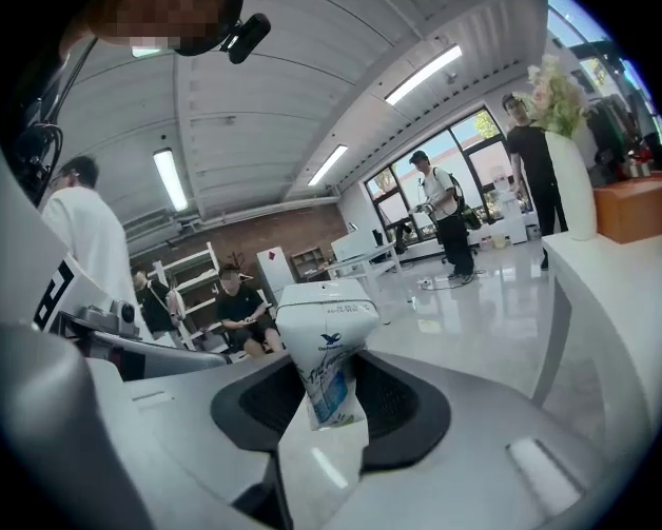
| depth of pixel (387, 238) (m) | 4.40 |
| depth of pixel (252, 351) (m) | 1.28 |
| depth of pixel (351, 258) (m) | 1.78 |
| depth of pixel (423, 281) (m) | 2.19 |
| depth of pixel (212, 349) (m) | 2.43 |
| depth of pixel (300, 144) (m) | 2.35 |
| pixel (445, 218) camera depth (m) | 1.68 |
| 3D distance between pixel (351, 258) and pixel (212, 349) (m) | 3.11 |
